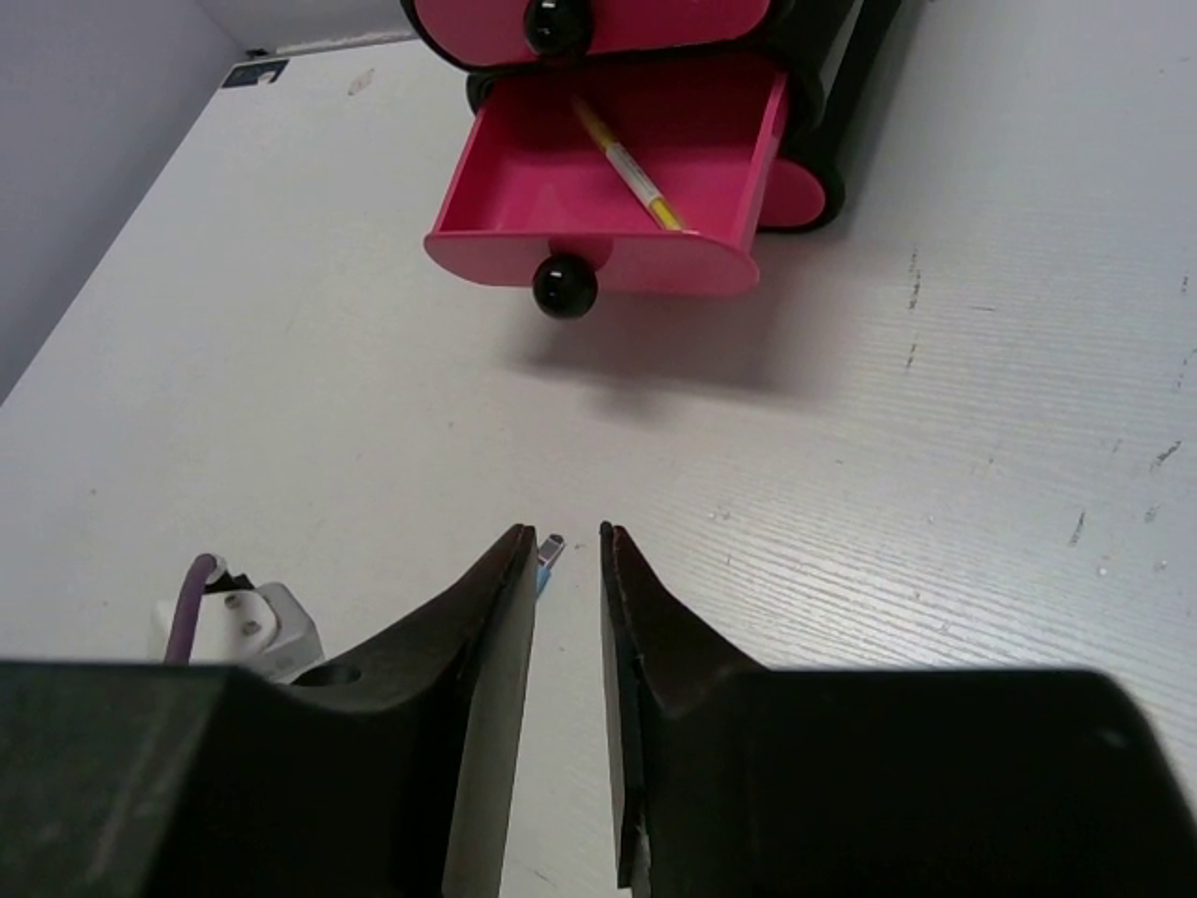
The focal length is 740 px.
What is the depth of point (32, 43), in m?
0.73
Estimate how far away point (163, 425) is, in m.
0.59
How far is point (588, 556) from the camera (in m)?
0.37
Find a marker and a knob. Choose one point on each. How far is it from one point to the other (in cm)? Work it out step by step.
Marker: pixel (618, 154), depth: about 37.1 cm
Knob: pixel (563, 285), depth: about 33.3 cm
Gap in the image plane: about 8.0 cm
Depth gap = 37.1 - 33.3 = 3.8 cm
Straight-line distance = sqrt(gap in the image plane^2 + depth gap^2) = sqrt(8.0^2 + 3.8^2) = 8.9 cm
